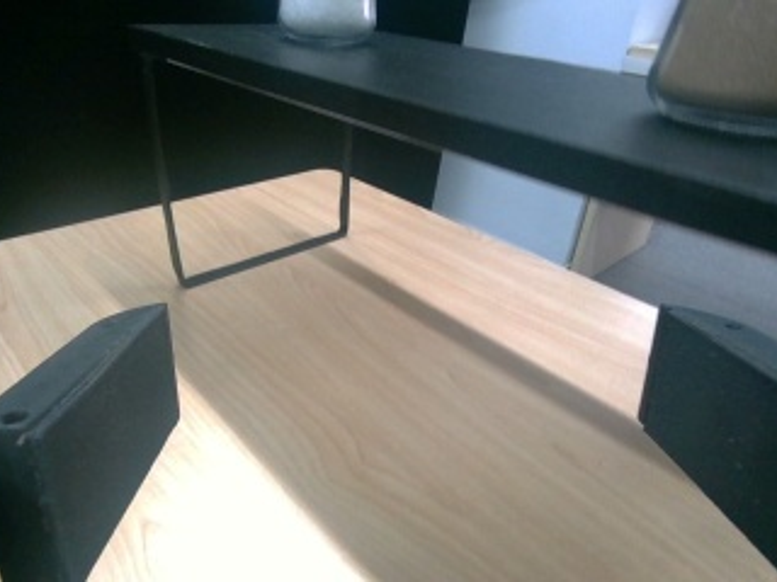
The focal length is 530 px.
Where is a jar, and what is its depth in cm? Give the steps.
Pixel: (314, 25)
Edge pixels: (280, 23), (375, 23)
Size in the image = 375 - 280 = 95 px
Real size ≈ 7.6 cm
Depth = focal length * real size / size in the image = 530 * 7.6 / 95 = 42.4 cm
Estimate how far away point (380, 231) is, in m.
0.781
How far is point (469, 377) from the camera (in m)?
0.490
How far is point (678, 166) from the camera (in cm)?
17.4
